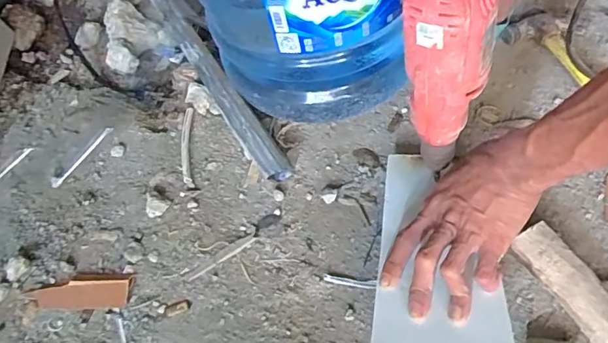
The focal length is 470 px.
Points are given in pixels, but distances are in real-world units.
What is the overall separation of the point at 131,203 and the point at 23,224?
0.136m

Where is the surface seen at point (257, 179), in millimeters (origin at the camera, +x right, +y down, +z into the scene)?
(-57, 10, 574)

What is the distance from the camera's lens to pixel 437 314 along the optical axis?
1.371 feet

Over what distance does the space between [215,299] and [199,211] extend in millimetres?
109

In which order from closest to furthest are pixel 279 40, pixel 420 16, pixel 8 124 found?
pixel 420 16, pixel 279 40, pixel 8 124

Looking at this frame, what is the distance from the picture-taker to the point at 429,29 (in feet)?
1.096

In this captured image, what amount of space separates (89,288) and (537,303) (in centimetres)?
46.9

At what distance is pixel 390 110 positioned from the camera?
607 mm

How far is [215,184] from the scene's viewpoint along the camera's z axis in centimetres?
57.7

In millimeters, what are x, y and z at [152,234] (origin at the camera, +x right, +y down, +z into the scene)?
(-174, 72, 543)

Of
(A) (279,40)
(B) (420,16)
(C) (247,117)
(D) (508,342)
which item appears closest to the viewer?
(B) (420,16)

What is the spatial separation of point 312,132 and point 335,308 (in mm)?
222

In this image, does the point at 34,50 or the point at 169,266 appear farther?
the point at 34,50

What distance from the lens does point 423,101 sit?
392mm

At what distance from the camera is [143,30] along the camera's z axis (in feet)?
2.407

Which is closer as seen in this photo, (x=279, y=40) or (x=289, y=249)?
(x=279, y=40)

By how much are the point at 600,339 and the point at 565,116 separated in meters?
0.228

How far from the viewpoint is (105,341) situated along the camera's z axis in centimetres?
49.1

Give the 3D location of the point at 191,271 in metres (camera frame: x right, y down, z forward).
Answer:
(-0.123, 0.109, 0.517)

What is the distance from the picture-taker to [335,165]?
22.56 inches

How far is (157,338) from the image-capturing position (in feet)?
1.586

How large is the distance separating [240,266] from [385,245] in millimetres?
160

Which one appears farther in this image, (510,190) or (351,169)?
(351,169)
